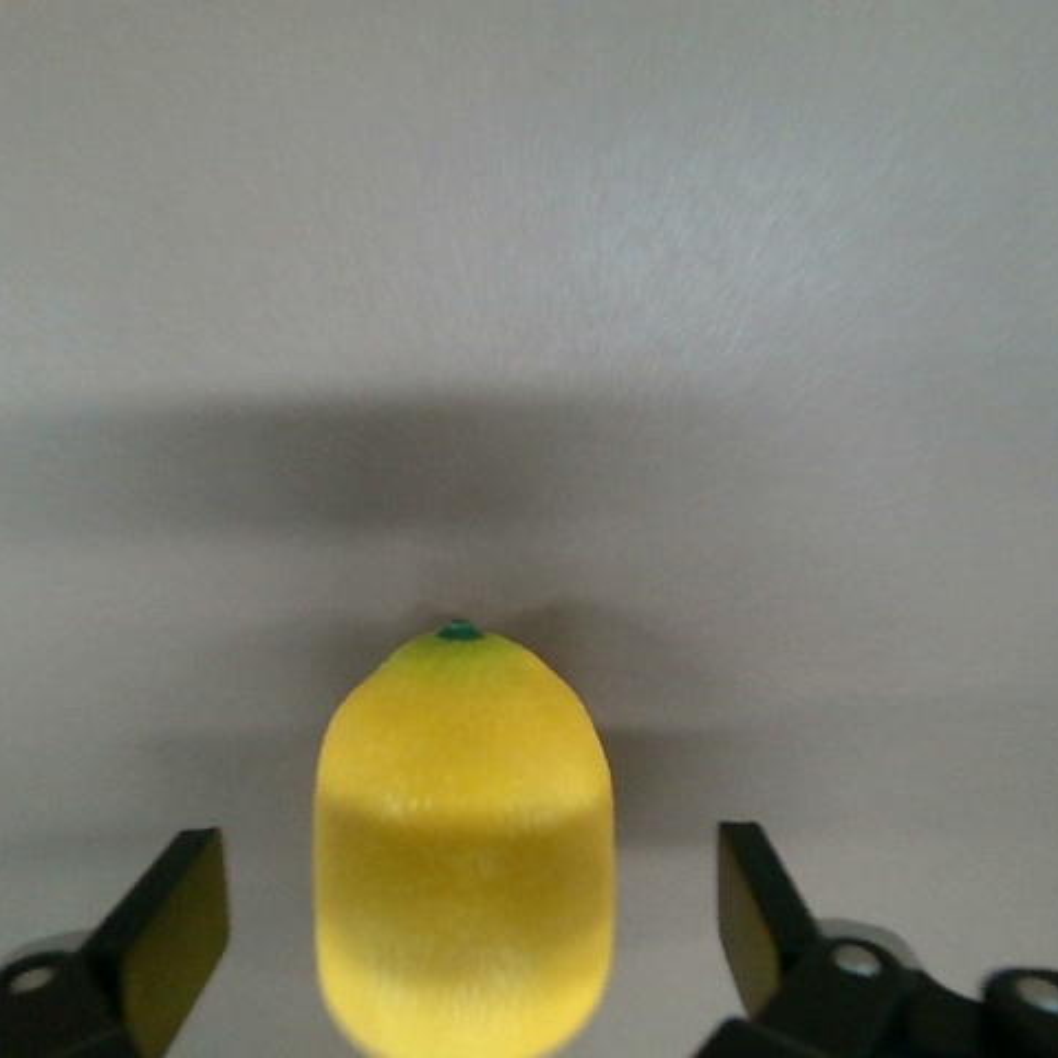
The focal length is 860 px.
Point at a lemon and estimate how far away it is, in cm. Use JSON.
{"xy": [461, 814], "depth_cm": 14.7}
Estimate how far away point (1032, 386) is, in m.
0.18
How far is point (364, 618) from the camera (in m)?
0.19
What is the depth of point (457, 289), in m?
0.18
